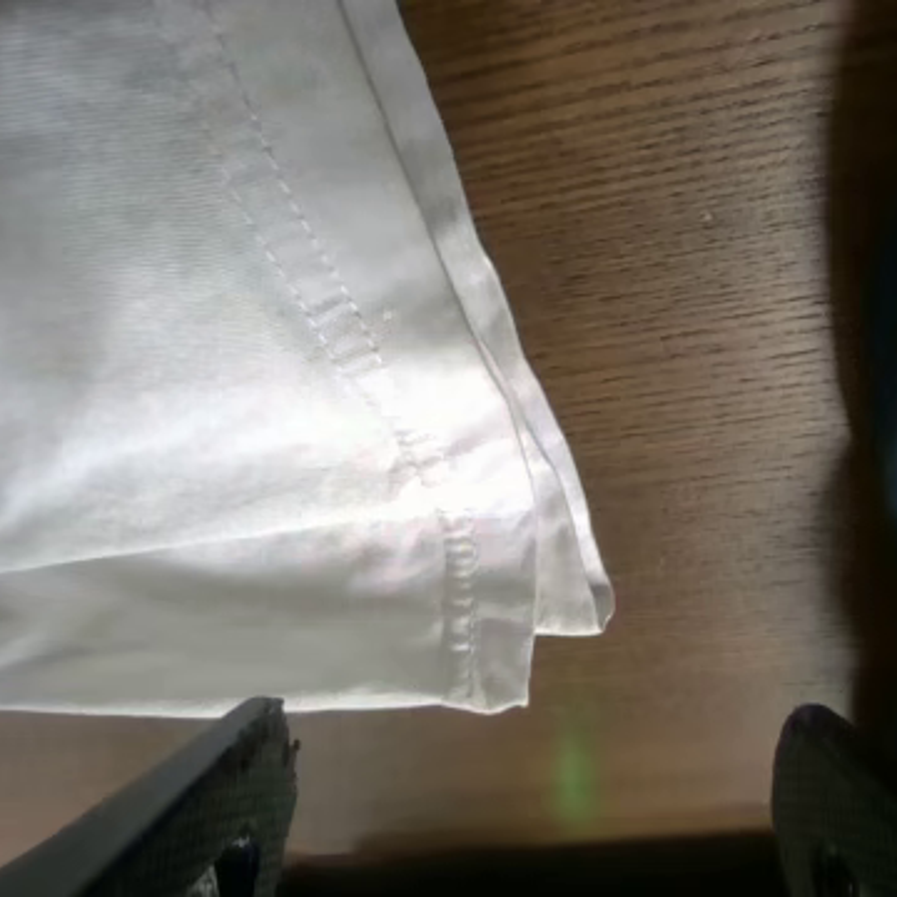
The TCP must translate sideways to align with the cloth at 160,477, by 3 inches left.
